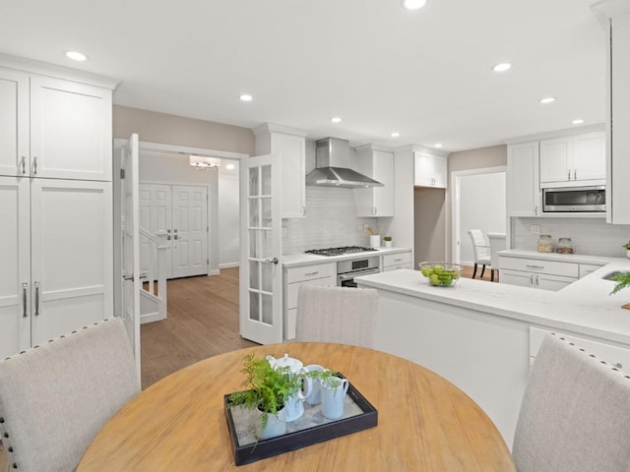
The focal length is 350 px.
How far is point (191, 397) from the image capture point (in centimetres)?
120

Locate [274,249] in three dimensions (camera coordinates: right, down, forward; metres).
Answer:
(-0.40, 0.13, 3.51)

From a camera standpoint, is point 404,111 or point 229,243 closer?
point 404,111

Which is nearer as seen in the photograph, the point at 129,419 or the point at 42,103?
the point at 129,419

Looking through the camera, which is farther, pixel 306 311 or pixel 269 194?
pixel 269 194

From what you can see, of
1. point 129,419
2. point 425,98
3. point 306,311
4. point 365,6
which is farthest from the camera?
point 425,98

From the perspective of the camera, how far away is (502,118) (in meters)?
3.67

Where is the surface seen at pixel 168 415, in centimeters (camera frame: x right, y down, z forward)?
(-45, 55, 109)

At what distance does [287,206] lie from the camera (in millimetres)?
3990

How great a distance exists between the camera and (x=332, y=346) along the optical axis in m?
1.68

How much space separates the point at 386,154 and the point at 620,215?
3.61m

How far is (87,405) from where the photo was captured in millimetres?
1171

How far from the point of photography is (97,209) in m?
2.53

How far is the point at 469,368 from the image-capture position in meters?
1.95

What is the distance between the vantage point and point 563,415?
3.16 feet

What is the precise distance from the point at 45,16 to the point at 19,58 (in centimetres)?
65

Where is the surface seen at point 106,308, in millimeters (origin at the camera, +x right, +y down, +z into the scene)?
(-1513, 526, 2576)

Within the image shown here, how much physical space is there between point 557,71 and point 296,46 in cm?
185

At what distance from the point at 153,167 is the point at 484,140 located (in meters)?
6.17

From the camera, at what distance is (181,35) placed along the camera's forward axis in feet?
6.52

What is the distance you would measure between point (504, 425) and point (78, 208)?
2908 mm

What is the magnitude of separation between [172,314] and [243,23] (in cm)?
421

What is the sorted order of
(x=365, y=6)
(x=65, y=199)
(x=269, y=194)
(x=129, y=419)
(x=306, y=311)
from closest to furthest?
(x=129, y=419)
(x=365, y=6)
(x=306, y=311)
(x=65, y=199)
(x=269, y=194)
